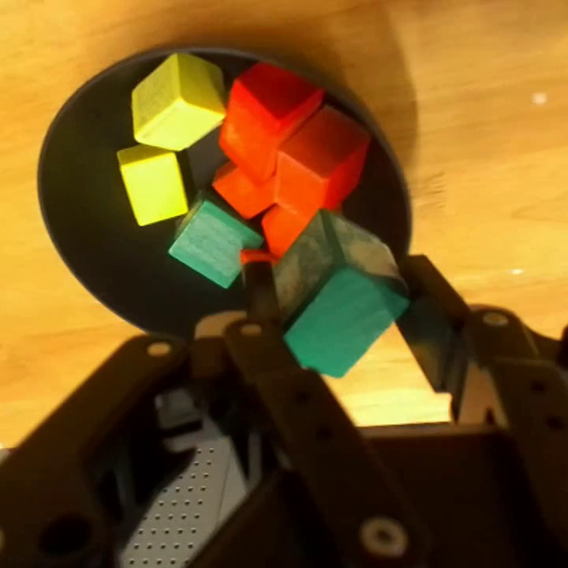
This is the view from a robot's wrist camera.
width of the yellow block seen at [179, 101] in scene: 42 mm
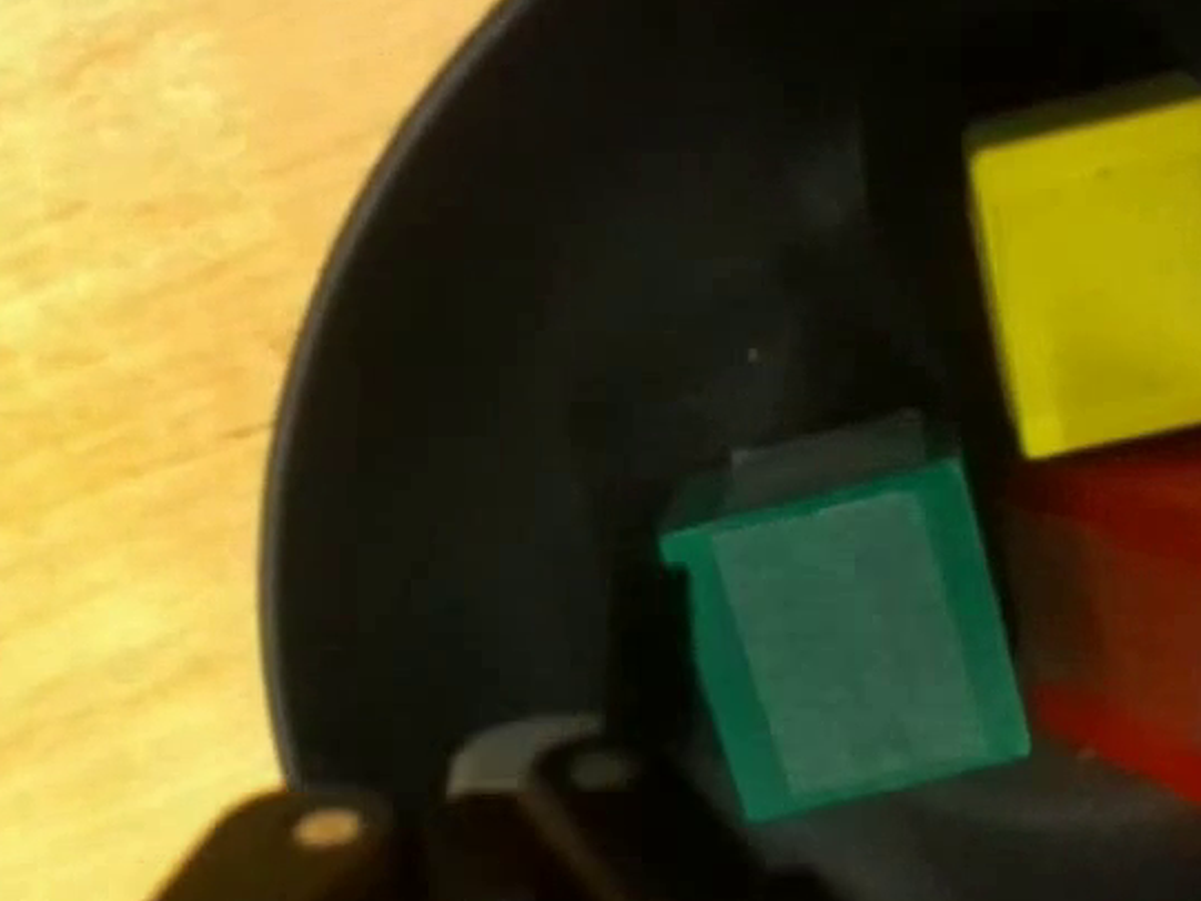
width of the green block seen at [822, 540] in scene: 37 mm
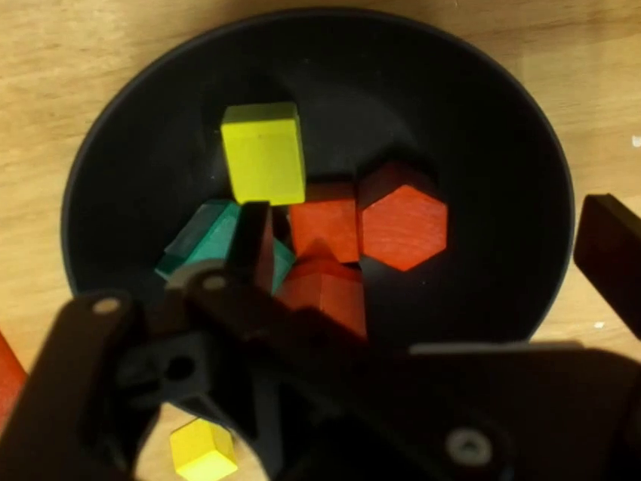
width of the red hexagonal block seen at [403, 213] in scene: 35 mm
